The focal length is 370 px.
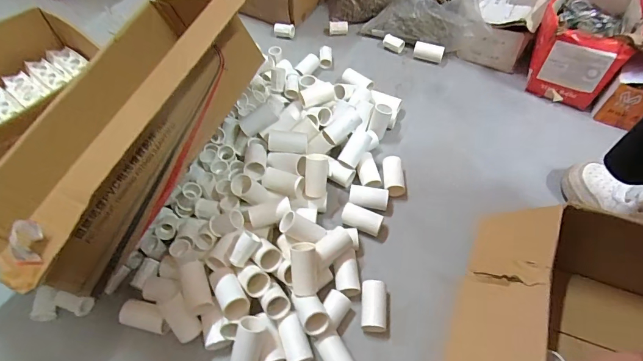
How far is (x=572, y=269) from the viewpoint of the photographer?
47.0cm

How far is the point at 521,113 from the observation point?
0.634 meters

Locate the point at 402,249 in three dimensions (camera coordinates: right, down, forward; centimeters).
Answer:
(10.9, 9.2, 50.2)

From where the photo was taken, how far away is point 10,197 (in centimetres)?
45.3

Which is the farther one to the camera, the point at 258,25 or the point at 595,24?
the point at 258,25

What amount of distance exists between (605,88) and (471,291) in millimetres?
442

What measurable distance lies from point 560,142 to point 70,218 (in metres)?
0.654

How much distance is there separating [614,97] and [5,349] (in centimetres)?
87.7

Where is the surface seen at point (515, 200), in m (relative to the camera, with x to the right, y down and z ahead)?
(0.278, 0.029, 0.535)

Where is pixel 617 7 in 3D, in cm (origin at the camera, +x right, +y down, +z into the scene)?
(48.9, -28.7, 61.9)

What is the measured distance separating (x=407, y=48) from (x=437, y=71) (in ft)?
0.260

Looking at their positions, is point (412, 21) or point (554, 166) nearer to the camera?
point (554, 166)

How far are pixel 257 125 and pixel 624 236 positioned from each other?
47.5cm

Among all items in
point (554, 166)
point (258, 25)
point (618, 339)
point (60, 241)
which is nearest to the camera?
point (60, 241)

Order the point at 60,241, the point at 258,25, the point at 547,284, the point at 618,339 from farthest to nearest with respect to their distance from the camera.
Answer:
1. the point at 258,25
2. the point at 618,339
3. the point at 547,284
4. the point at 60,241

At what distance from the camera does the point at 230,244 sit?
459 mm

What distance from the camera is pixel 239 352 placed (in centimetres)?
40.1

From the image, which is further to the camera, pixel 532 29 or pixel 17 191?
pixel 532 29

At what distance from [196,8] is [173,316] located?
1.340 feet

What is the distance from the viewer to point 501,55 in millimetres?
660

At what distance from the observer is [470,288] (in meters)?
0.377

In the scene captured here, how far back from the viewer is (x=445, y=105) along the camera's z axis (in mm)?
655

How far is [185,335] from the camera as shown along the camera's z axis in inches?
16.58
